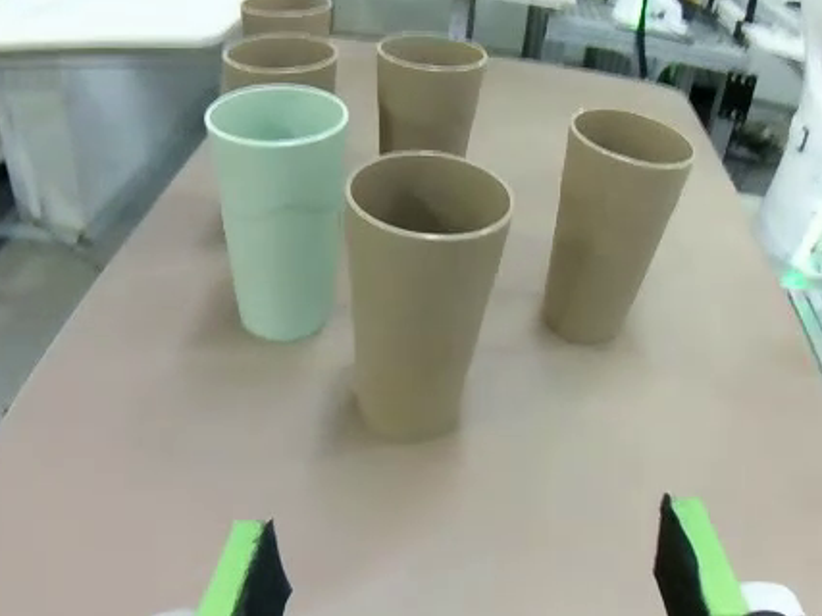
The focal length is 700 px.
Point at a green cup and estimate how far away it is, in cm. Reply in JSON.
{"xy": [282, 210], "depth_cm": 41.6}
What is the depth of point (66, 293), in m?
1.908
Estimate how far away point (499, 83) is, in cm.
91.3
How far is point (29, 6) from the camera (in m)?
1.145
